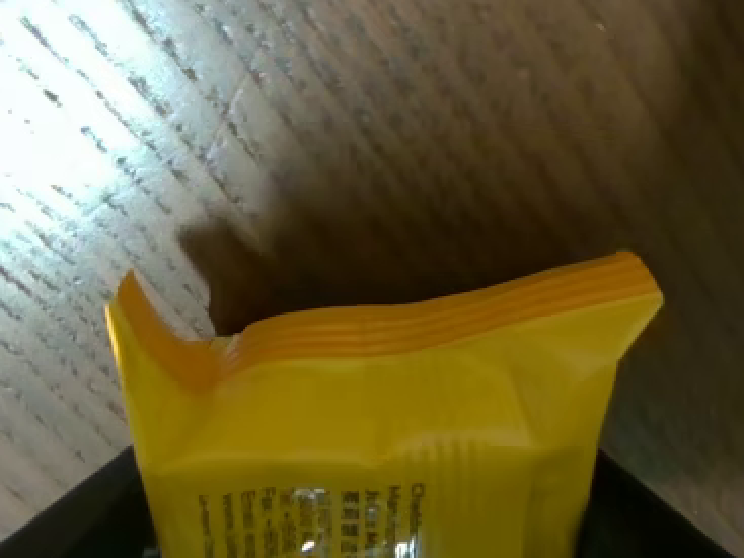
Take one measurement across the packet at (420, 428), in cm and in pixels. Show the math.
Real size ≈ 4.9 cm
Endpoints: (133, 440), (603, 421)
Apparent size = √((603 - 133)² + (440 - 421)²) = 470 px
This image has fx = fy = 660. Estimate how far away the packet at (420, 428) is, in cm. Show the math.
Distance from the camera = focal length × real size / apparent size = 660 × 4.9 / 470 = 6.9 cm
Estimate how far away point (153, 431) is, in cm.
6.7
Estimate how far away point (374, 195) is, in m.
0.080
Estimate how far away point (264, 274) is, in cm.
8.5
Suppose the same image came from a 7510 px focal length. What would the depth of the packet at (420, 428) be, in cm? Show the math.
Distance from the camera = focal length × real size / apparent size = 7510 × 4.9 / 470 = 78.3 cm
